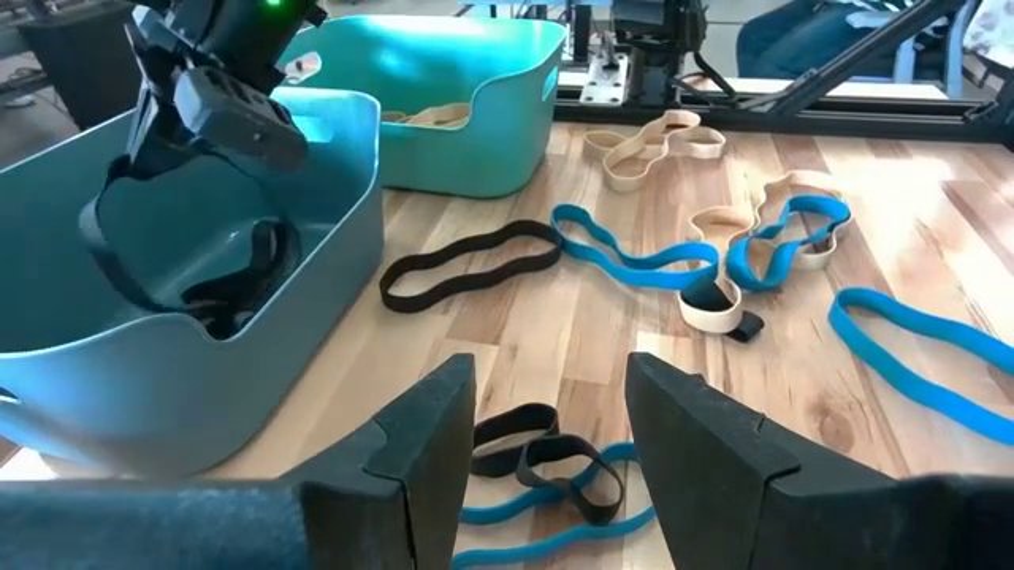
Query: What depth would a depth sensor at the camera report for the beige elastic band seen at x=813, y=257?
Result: 37.8 cm
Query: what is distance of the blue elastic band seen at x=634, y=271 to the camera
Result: 36.6 cm
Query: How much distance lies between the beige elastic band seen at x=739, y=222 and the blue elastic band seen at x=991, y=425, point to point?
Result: 21.6 cm
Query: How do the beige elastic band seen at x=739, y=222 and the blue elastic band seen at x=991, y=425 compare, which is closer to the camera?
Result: the blue elastic band
